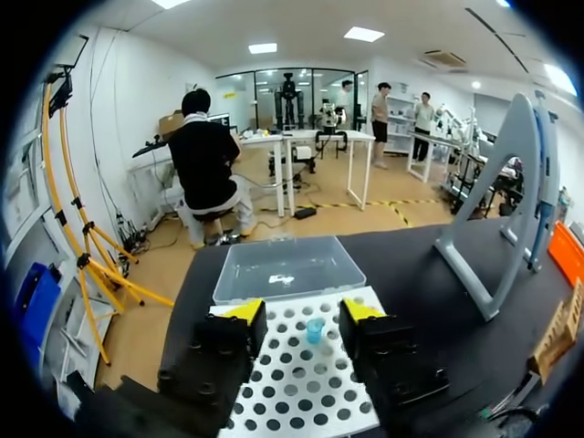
Which sits closer to the camera, point [359, 108] or the tip box seen at [301, 388], in this frame? the tip box seen at [301, 388]
What is the depth value of point [370, 230]? (in meters) roughly 1.62 meters
Judging by depth only, is point [172, 329] nearer to the viewer than point [297, 157]? yes
What's the depth to point [324, 72]? (in meters) roughly 4.07 meters
